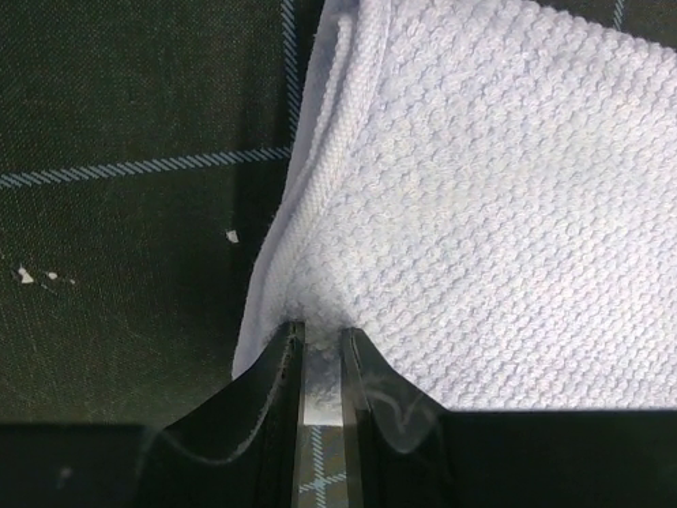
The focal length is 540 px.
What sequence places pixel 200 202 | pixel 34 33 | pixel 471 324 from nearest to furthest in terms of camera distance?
pixel 34 33 → pixel 200 202 → pixel 471 324

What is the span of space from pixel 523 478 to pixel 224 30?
0.403 ft

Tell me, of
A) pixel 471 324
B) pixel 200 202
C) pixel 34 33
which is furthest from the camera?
pixel 471 324

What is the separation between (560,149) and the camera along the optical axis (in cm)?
15.5

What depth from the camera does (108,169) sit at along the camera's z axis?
4.98 inches

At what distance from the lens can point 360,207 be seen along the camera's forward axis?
14.2 centimetres

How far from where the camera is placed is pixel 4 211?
0.121 m

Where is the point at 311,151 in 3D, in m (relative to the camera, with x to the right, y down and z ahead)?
(-0.007, -0.025, 0.130)

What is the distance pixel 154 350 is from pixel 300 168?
0.062m

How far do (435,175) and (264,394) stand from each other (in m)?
0.080

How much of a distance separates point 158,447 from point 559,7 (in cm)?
16.7

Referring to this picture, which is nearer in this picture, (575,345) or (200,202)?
(200,202)

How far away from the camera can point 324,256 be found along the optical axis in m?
0.141

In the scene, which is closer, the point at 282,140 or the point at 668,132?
the point at 282,140

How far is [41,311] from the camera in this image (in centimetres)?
12.9

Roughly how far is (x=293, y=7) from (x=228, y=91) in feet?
0.085

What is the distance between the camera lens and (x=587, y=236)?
167 millimetres

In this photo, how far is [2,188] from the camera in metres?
0.120

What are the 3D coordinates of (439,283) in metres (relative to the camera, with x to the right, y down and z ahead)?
(0.029, 0.009, 0.153)

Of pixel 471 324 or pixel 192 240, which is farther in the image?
pixel 471 324

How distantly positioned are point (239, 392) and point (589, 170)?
0.124 meters

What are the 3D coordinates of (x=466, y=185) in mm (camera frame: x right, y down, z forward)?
(35, -19, 149)

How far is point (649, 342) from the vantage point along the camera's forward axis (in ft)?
0.604
